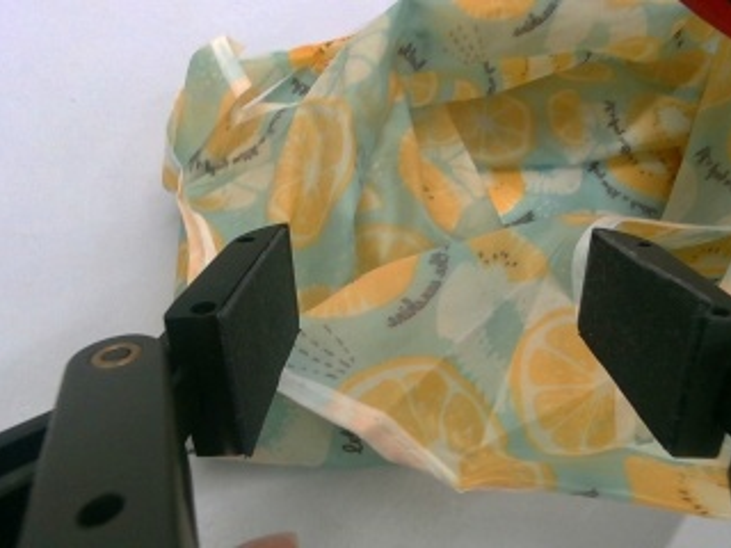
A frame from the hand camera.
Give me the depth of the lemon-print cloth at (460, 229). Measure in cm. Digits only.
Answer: 16.6
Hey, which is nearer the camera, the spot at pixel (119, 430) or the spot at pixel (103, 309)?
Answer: spot at pixel (119, 430)
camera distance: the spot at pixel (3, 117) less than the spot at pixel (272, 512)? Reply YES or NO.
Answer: NO
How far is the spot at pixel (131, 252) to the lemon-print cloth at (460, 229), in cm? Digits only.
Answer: 12.1
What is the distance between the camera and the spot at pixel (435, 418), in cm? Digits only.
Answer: 11.9
